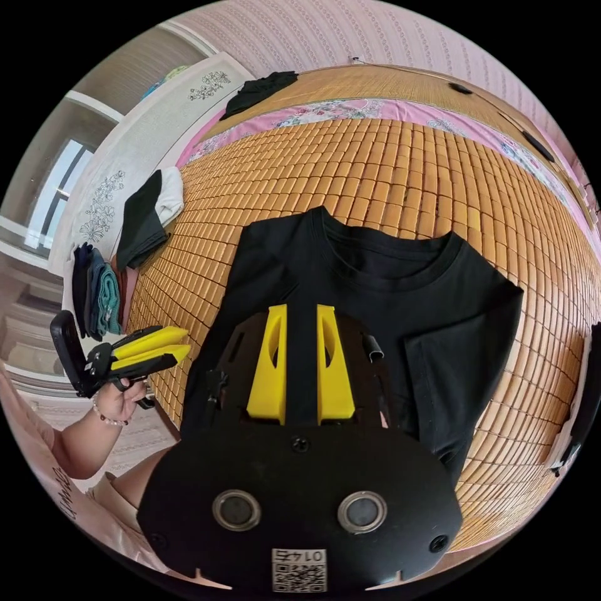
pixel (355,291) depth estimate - 22.6 centimetres.
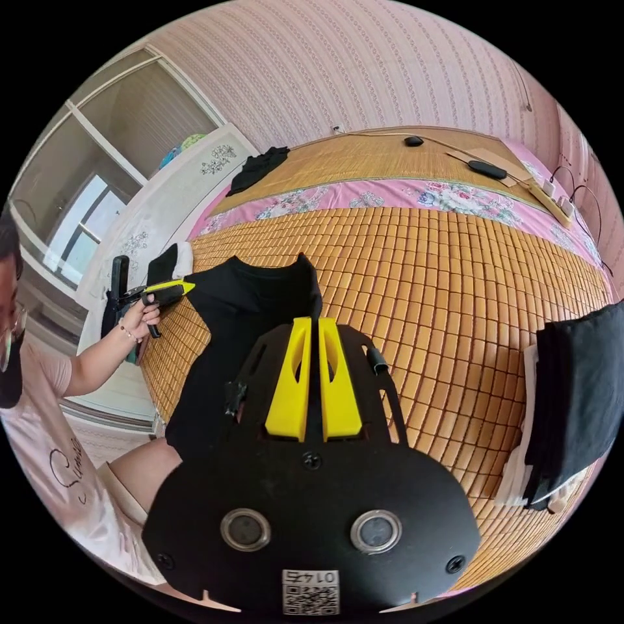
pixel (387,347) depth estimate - 31.5 centimetres.
